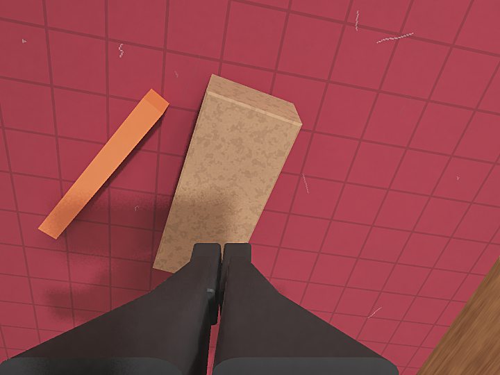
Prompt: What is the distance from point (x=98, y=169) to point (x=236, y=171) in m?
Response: about 0.06 metres

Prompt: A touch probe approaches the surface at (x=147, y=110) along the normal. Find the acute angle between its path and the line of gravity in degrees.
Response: about 0 degrees

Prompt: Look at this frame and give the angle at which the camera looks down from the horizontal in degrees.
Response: about 60 degrees

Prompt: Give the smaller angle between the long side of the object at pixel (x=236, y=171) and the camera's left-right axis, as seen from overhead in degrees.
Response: about 70 degrees

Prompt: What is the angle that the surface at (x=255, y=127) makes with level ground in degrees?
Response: about 0 degrees

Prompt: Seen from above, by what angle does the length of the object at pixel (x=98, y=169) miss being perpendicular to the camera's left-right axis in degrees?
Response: about 45 degrees

